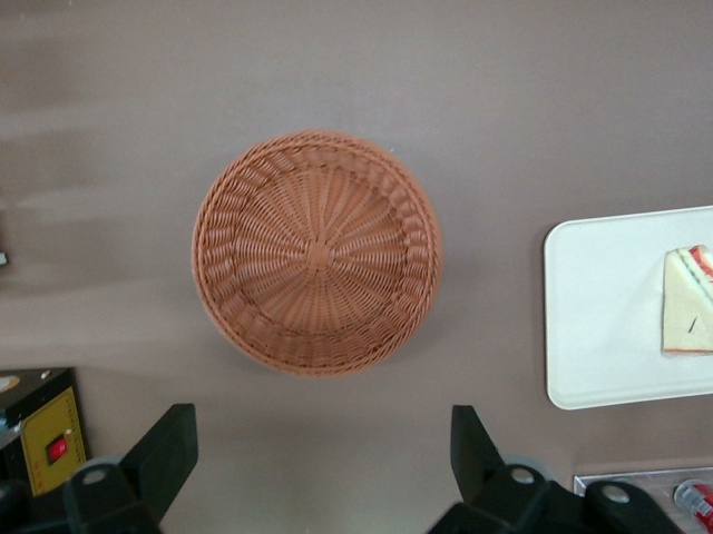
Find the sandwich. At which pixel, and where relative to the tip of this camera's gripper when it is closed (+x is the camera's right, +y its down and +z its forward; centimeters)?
(687, 302), offset (44.0, -1.4, 39.5)

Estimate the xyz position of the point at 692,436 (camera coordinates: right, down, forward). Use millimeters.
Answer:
(485, 239, 627)

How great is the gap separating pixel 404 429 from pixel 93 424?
0.44 m

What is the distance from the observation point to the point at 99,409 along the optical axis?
1.961 ft

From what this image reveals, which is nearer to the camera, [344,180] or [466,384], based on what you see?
[344,180]

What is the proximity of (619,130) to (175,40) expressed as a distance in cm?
55.8

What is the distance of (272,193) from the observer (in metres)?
0.53

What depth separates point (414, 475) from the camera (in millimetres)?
628

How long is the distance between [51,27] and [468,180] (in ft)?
1.74

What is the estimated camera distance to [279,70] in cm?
51.9

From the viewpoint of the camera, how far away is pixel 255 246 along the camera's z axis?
1.789 feet

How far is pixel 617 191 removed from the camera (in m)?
0.56

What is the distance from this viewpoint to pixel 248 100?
525 millimetres

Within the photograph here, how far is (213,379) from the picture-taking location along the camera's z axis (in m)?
0.59

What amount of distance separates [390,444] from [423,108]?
459mm

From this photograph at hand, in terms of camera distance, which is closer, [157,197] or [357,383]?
[157,197]

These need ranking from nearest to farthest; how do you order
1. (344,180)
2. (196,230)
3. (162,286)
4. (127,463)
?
(127,463) → (196,230) → (344,180) → (162,286)

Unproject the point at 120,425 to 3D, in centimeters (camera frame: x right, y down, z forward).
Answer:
(-33.5, 21.5, 60.3)
